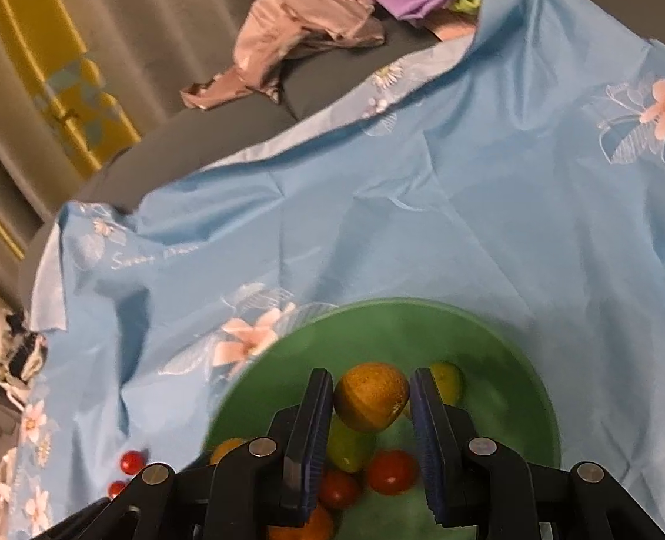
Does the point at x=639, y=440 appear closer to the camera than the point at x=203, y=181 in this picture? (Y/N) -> Y
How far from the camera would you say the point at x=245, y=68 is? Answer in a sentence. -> The point at x=245, y=68 sits about 52.3 cm away.
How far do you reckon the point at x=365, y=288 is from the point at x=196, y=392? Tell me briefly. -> Estimated: 20.1 cm.
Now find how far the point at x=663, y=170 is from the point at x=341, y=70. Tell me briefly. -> About 47.0 cm.
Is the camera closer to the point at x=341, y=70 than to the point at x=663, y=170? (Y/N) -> N
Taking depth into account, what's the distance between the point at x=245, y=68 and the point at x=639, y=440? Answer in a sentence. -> That's roughly 66.6 cm.
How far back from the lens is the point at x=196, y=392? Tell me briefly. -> About 33.3 cm from the camera.
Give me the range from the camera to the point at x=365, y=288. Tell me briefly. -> 34.8 cm, roughly.
